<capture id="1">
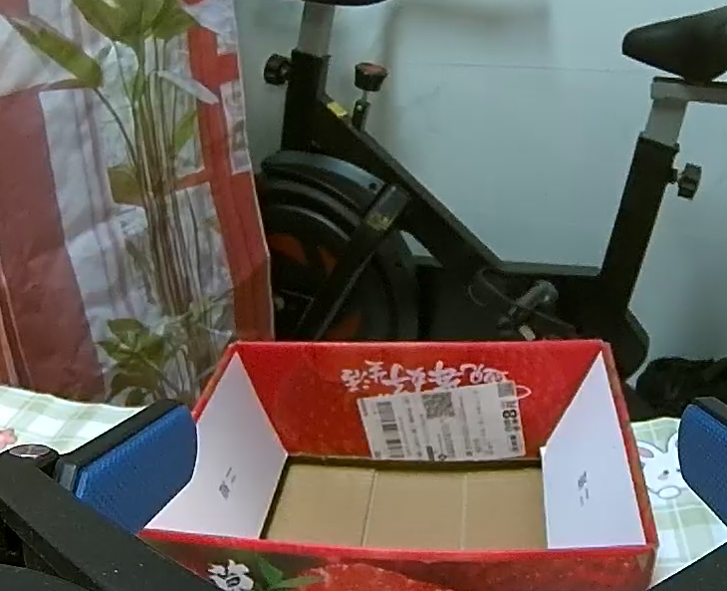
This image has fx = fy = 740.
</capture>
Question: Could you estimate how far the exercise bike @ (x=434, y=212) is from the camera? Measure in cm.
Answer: ~122.8 cm

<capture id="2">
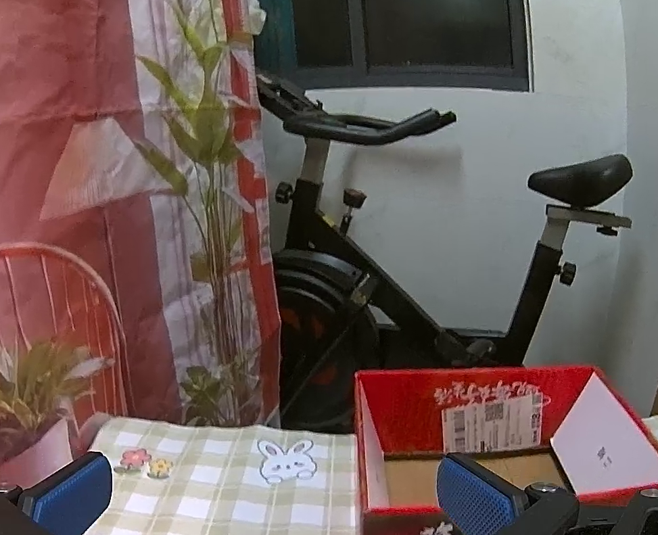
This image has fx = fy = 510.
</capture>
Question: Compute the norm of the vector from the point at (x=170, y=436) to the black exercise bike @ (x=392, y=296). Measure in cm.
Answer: ~71.1 cm

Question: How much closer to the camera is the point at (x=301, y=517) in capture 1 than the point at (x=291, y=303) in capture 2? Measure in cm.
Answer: 68.8 cm

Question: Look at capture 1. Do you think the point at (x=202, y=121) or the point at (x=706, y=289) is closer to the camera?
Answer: the point at (x=202, y=121)

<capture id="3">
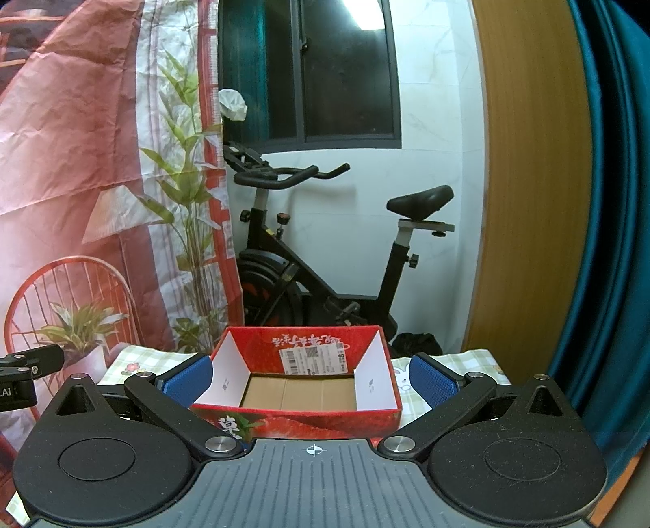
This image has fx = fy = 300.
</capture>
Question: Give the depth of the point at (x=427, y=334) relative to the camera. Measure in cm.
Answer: ~144.7 cm

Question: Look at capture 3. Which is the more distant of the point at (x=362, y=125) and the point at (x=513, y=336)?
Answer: the point at (x=362, y=125)

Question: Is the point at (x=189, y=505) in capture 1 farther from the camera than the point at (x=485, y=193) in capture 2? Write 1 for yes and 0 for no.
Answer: 0

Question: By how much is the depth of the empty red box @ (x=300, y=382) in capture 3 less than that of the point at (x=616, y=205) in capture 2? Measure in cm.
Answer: 63.3 cm

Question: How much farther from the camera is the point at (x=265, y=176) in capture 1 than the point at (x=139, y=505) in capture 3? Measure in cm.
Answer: 127.9 cm

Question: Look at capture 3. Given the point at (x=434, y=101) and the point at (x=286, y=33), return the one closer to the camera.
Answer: the point at (x=434, y=101)

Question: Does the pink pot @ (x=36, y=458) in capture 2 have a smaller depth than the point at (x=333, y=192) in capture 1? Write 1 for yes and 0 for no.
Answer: 1

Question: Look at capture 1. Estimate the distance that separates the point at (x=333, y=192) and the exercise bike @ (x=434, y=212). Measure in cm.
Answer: ~17.8 cm

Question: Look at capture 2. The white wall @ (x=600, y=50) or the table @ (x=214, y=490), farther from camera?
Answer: the white wall

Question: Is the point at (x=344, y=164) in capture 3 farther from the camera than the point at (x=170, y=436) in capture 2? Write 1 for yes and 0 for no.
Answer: 1

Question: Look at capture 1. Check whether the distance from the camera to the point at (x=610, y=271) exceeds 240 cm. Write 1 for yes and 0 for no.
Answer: 0

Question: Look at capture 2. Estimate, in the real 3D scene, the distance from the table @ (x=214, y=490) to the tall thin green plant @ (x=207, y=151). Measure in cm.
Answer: ~60.8 cm

